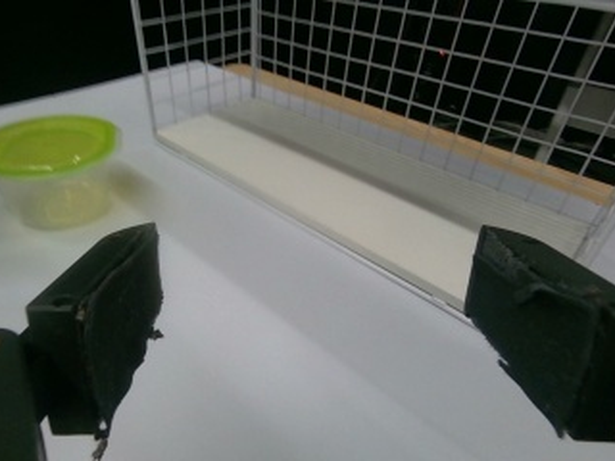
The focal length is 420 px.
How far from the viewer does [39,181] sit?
11.70 inches

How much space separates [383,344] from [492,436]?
0.241 feet

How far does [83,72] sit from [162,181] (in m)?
0.481

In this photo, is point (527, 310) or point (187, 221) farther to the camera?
point (187, 221)

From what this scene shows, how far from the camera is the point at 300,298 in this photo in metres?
0.290

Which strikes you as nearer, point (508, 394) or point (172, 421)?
point (172, 421)

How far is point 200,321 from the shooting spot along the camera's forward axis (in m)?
0.266

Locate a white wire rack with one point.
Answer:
(404, 116)

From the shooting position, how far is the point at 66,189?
1.019ft

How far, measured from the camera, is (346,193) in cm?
37.7

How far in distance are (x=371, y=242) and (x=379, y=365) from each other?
0.101 meters

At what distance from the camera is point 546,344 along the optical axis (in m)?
0.073

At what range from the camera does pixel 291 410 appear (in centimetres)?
22.5

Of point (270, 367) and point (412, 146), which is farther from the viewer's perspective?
point (412, 146)

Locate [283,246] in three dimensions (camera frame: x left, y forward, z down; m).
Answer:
(0.020, 0.332, 0.013)

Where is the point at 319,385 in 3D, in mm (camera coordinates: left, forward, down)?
(-7, 238, 88)

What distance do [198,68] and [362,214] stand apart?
45.9 centimetres

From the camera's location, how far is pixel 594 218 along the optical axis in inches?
14.87

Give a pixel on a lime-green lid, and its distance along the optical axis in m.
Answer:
[47, 171], 0.286 m
